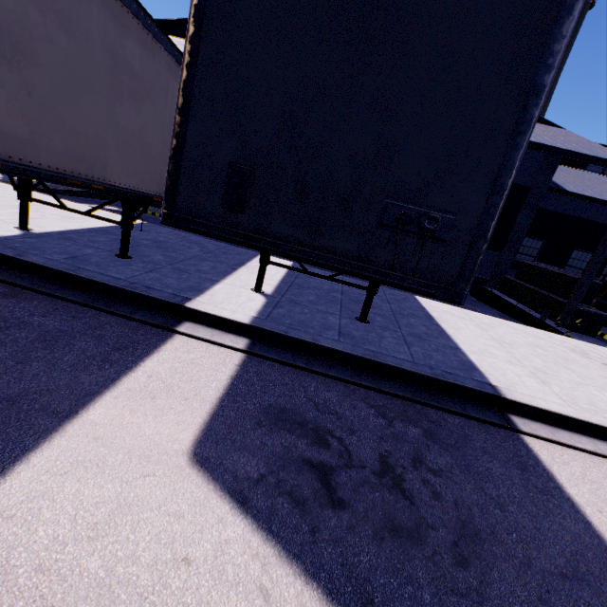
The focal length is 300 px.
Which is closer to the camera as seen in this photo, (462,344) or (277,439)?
(277,439)

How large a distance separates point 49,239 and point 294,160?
6.29m

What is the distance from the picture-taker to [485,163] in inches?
86.1

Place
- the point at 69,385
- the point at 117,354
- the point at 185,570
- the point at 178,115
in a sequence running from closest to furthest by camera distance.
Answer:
the point at 185,570, the point at 178,115, the point at 69,385, the point at 117,354

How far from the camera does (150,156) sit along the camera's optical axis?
5.77 metres

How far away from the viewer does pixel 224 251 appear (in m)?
8.77

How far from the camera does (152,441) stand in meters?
2.65

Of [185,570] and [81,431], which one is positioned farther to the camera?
[81,431]

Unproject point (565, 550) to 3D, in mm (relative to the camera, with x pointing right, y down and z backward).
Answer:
(2282, 2150, -2641)

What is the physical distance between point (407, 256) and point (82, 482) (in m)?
2.94

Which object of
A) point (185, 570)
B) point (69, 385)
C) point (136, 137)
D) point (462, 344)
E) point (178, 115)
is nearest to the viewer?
point (185, 570)

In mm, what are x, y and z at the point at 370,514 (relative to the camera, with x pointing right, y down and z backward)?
(553, 1745, -2510)

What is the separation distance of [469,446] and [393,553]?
6.32 ft

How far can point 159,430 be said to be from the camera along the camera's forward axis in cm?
278

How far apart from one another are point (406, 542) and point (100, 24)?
6852 millimetres

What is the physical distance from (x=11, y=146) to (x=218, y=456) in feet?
13.5

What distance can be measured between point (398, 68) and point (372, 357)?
3518 millimetres

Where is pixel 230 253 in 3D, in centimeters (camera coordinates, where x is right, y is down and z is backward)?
(-209, -144, -875)

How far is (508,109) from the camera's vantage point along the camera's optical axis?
6.89 feet

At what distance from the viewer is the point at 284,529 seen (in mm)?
2229

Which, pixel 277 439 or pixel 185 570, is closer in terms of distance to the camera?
pixel 185 570

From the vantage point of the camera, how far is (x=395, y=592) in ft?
6.65

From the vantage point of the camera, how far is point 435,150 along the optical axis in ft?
7.23
